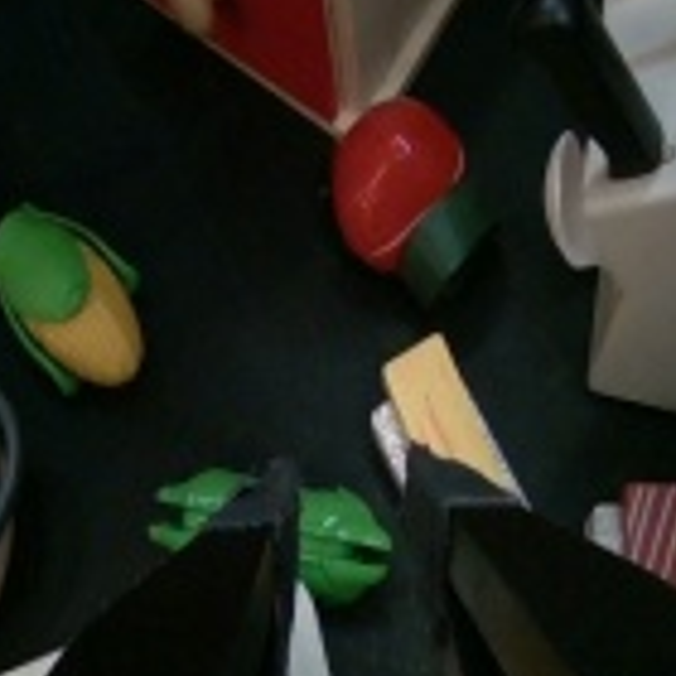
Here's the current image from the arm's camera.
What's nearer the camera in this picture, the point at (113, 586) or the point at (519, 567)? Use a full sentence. Depth-wise, of the point at (113, 586) and the point at (519, 567), the nearer is the point at (519, 567).
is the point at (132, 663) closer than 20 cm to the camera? yes
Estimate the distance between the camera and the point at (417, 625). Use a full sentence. The picture puts the point at (417, 625) at a depth of 29 cm.
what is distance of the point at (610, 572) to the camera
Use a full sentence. The distance between the lens and the point at (610, 572) is 9 cm.
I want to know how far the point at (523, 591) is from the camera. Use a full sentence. The point at (523, 591) has a depth from the camera of 9 cm.
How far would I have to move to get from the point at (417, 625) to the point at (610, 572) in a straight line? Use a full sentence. Measured point to point, the point at (417, 625) and the point at (610, 572) are 20 cm apart.
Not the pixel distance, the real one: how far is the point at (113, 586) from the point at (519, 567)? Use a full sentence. The distance from the point at (113, 586) to the point at (519, 567) is 25 cm.
